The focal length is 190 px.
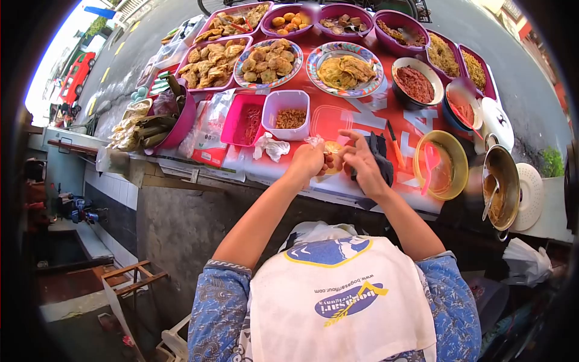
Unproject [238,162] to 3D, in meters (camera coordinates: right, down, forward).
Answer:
(-0.181, -0.078, 0.554)

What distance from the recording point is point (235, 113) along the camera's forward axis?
1.781ft

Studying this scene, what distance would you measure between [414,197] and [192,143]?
0.73 metres

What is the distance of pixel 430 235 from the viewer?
27.5 cm

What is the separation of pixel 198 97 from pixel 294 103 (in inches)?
15.95

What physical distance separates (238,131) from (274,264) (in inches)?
17.83

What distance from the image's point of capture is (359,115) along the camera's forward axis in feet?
1.63

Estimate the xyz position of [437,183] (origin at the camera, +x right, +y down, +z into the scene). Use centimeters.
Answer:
(43.8, -1.3, 45.3)

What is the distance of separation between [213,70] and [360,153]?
583 mm

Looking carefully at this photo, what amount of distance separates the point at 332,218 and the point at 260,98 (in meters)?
0.89

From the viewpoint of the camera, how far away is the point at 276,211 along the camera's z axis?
0.30 meters

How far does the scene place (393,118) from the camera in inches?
18.97

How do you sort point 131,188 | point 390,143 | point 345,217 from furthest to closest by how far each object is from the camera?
point 131,188
point 345,217
point 390,143

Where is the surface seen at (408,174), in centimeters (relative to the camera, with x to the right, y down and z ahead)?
(32.7, -4.1, 47.3)

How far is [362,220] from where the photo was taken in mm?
1136

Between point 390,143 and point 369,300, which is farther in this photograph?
point 390,143

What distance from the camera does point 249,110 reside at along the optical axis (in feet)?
1.80

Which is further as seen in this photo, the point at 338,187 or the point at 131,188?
the point at 131,188

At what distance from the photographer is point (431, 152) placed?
0.43 m

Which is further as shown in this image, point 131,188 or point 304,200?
point 131,188

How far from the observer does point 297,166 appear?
0.31 meters

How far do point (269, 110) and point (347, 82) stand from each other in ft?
0.75

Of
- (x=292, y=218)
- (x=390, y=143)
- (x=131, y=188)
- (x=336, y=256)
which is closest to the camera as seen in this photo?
(x=336, y=256)
